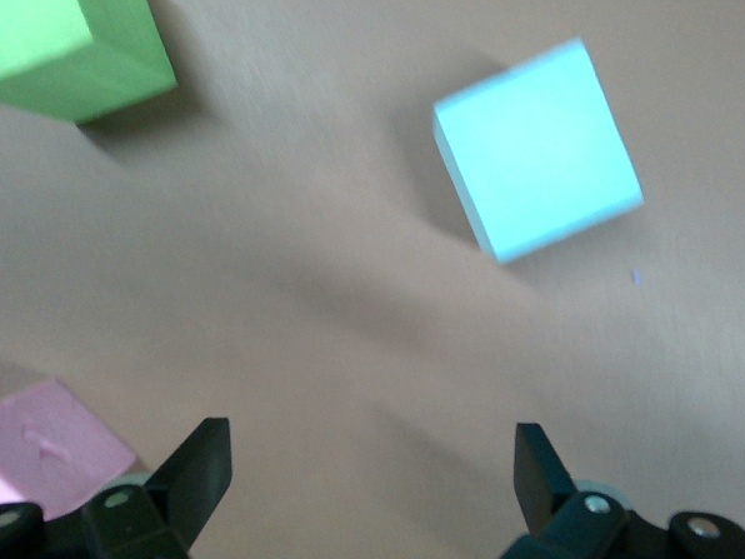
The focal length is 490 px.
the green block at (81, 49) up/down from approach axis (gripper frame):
Up by 143 mm
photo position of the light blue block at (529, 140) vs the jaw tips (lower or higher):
Higher
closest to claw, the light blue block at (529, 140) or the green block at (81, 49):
The light blue block
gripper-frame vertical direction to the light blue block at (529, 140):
Up
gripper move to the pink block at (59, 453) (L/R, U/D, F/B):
Left by 154 mm; down by 34 mm; forward by 62 mm
